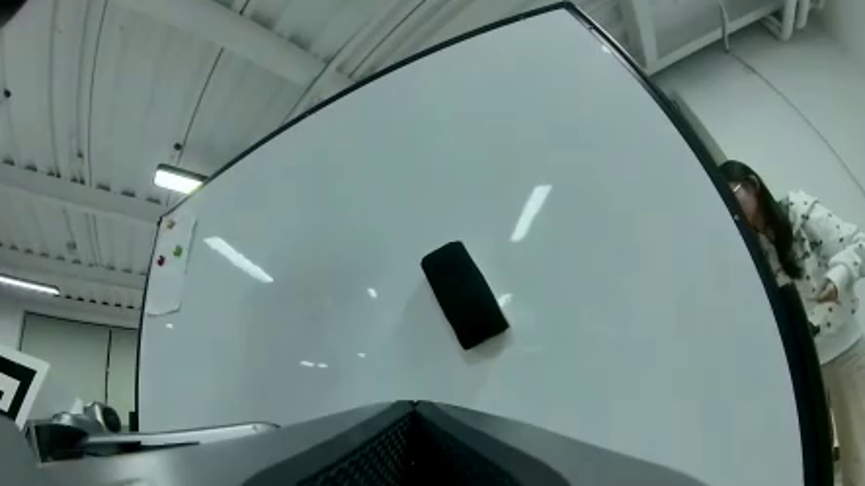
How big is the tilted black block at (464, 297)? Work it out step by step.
True size ≈ 11.0 cm
Opposite edges: (439, 247), (487, 341)
Size in pixels = √((487 - 439)² + (341 - 247)²) = 106 px
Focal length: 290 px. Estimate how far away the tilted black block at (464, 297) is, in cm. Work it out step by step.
Depth = focal length · true size / size in pixels = 290 · 11.0 / 106 = 30.1 cm
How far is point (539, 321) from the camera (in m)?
0.28
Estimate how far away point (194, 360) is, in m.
0.46
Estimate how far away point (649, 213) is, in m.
0.26
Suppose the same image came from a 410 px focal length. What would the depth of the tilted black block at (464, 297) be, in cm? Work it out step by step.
Depth = focal length · true size / size in pixels = 410 · 11.0 / 106 = 42.5 cm
